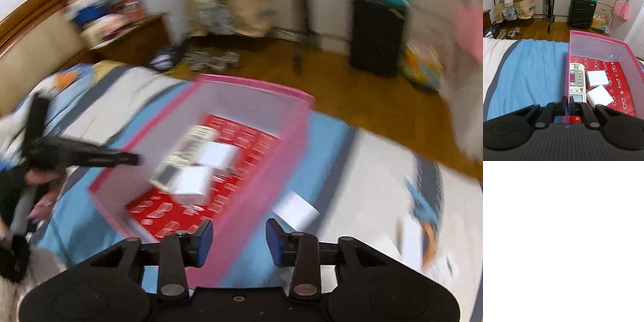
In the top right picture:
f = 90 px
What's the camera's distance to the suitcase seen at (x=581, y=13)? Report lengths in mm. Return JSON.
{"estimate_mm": 1058}
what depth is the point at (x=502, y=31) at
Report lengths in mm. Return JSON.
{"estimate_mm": 928}
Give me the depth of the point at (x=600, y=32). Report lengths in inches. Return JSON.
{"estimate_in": 53.7}
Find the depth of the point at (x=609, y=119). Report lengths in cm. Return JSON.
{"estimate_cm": 6.1}
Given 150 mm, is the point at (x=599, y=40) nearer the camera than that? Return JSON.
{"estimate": false}
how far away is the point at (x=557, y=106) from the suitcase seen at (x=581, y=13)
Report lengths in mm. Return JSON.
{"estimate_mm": 1400}
